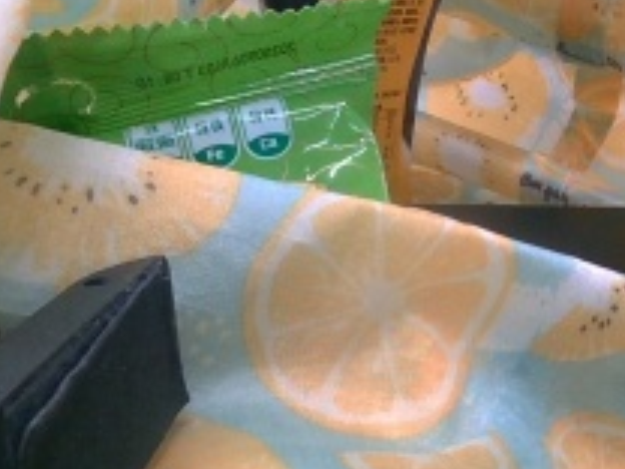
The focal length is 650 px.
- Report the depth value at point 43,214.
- Point 43,214 sits 0.094 metres from the camera.
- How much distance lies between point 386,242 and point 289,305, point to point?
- Between point 386,242 and point 289,305, the distance is 0.017 metres.
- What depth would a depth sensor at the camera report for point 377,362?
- Judging by eye, point 377,362 is 0.103 metres from the camera.
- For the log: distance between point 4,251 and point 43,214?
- From point 4,251 to point 43,214 it is 0.007 metres.
